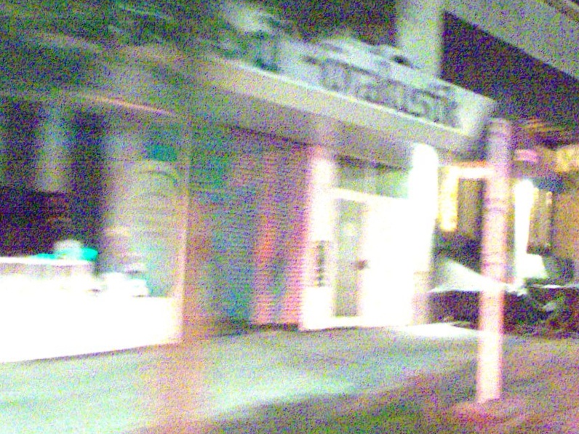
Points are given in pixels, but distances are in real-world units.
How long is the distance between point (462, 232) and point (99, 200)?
9392 mm

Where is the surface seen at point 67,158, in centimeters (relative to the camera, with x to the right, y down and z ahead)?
(-278, -70, 879)

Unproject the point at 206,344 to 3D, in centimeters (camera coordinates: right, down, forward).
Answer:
(-103, 153, 890)

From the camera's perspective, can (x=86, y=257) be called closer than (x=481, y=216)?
Yes

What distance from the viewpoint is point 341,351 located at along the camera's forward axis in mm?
9029

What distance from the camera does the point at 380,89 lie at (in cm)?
969

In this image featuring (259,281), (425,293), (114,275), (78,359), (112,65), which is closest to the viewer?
(112,65)

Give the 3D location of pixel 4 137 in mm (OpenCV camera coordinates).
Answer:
(-3343, -914, 8150)

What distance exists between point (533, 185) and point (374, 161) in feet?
28.0

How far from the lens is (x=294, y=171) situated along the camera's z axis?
38.1 ft

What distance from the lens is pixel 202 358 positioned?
7987mm

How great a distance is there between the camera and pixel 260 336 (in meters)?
9.77

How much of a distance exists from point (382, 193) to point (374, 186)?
0.28 meters

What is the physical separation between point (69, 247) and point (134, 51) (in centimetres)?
597

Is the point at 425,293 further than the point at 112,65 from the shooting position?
Yes

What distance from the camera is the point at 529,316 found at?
13.0 meters

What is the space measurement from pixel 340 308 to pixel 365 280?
793 mm

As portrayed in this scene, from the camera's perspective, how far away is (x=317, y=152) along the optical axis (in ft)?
37.5

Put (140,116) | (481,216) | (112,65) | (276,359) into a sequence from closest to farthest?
(112,65) → (276,359) → (140,116) → (481,216)

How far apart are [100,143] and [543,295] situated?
345 inches

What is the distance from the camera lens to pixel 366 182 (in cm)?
1243

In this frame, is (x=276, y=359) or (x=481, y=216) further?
(x=481, y=216)

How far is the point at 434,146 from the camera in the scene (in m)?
11.4
